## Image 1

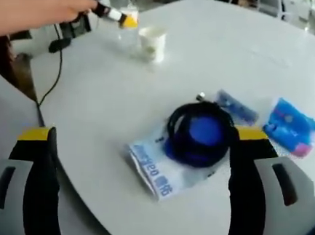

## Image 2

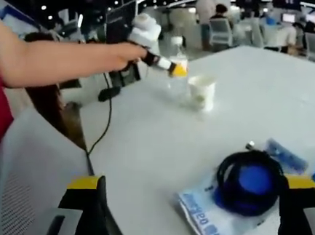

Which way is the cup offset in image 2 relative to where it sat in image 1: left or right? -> Right.
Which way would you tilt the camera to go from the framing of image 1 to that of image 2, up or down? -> Up.
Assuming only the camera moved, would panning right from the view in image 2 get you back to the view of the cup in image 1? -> Yes.
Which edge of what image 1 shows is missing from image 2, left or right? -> Right.
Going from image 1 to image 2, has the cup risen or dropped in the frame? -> Dropped.
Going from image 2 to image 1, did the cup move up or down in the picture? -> Up.
